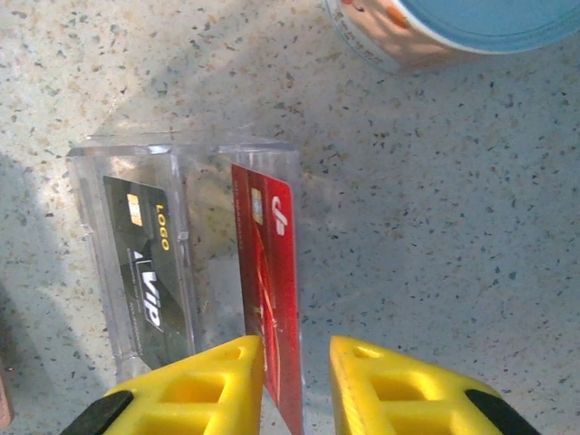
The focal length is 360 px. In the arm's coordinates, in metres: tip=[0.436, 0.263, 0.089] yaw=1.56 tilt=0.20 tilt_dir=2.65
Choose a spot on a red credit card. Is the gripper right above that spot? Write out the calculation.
Red credit card: at (270, 272)
Spot straight below the gripper: (291, 318)
Offset right in the image ≈ -0.005 m
Offset up in the image ≈ 0.014 m
Image right, in the arm's axes = (cos(yaw), sin(yaw)) = (cos(1.56), sin(1.56)) = (0.011, 1.000)
Image up, in the arm's axes = (-sin(yaw), cos(yaw)) = (-1.000, 0.011)
Move = offset right · image right + offset up · image up = -0.005 · (0.011, 1.000) + 0.014 · (-1.000, 0.011) = (-0.014, -0.005) m
Target = tip + move = (0.436, 0.263) + (-0.014, -0.005) = (0.422, 0.258) m
Length of the move = √((-0.014)² + (-0.005)²) = 0.015 m
Lined up (within 0.02 m)? 0.015 < 0.02, so yes
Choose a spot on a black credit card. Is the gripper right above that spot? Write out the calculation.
Black credit card: at (145, 264)
Spot straight below the gripper: (291, 318)
Offset right in the image ≈ -0.050 m
Offset up in the image ≈ 0.008 m
Image right, in the arm's axes = (cos(yaw), sin(yaw)) = (cos(1.56), sin(1.56)) = (0.011, 1.000)
Image up, in the arm's axes = (-sin(yaw), cos(yaw)) = (-1.000, 0.011)
Move = offset right · image right + offset up · image up = -0.050 · (0.011, 1.000) + 0.008 · (-1.000, 0.011) = (-0.009, -0.050) m
Target = tip + move = (0.436, 0.263) + (-0.009, -0.050) = (0.427, 0.213) m
Length of the move = √((-0.009)² + (-0.050)²) = 0.051 m
Lined up (within 0.02 m)? 0.051 ≥ 0.02, so no
